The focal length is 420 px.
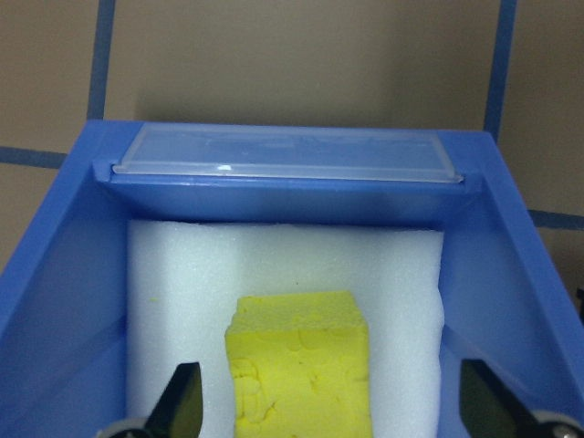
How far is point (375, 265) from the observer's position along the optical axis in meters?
0.227

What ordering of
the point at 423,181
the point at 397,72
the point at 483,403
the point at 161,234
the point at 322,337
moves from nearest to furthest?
the point at 483,403, the point at 322,337, the point at 423,181, the point at 161,234, the point at 397,72

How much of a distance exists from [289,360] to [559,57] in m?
0.239

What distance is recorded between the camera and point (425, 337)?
22.9 cm

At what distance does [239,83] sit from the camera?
25.4 cm

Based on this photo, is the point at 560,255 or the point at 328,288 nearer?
the point at 328,288

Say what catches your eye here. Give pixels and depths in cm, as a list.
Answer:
- yellow block [301, 365]: 16.8 cm

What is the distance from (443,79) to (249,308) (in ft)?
0.578

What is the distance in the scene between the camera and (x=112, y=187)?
193mm

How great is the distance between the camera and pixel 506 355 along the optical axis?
6.64 inches

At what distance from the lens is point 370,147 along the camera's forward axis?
20.1 centimetres

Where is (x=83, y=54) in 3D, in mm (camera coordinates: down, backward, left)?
(-99, -252, 127)

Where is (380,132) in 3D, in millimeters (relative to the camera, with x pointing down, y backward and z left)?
(-43, -208, -42)

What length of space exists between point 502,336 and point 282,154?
0.122 metres

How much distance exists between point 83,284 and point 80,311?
1.2cm

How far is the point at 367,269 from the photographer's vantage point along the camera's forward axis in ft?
0.744

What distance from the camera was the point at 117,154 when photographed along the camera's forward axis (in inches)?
7.55

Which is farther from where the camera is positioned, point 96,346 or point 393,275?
point 393,275
